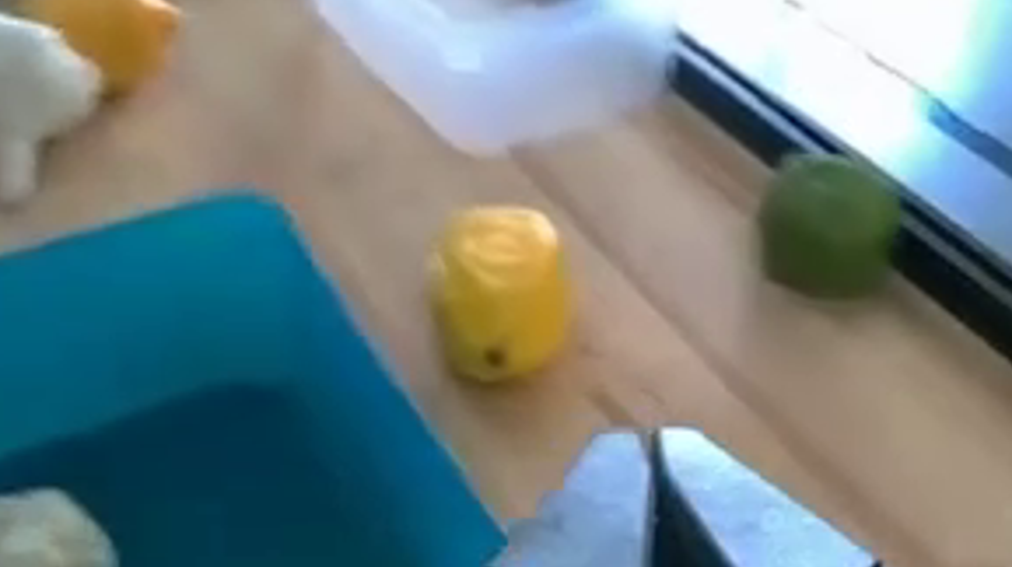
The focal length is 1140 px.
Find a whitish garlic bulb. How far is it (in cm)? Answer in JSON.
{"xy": [26, 544], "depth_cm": 27.9}
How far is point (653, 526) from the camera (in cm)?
8.3
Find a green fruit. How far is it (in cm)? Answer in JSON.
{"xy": [828, 204], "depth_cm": 40.6}
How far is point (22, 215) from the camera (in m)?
0.443
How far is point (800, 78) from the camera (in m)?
2.316
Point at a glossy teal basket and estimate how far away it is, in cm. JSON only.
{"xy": [134, 365], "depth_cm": 35.2}
